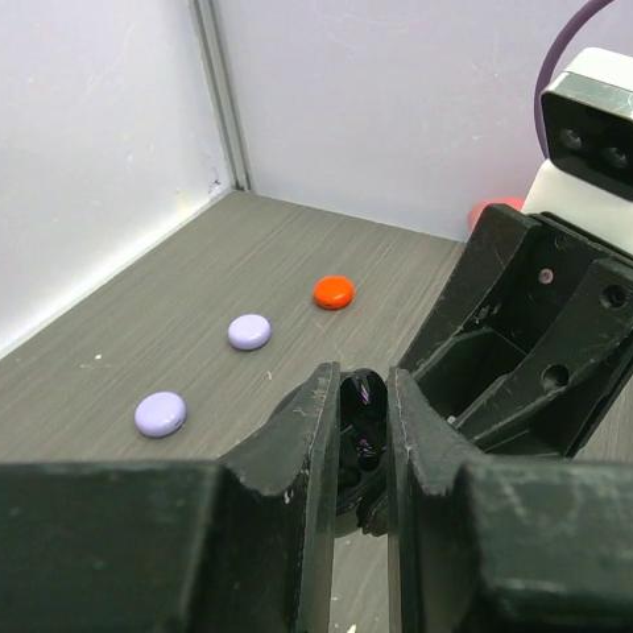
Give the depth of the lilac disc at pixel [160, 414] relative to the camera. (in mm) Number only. 506
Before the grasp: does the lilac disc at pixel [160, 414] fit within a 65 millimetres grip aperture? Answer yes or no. Yes.
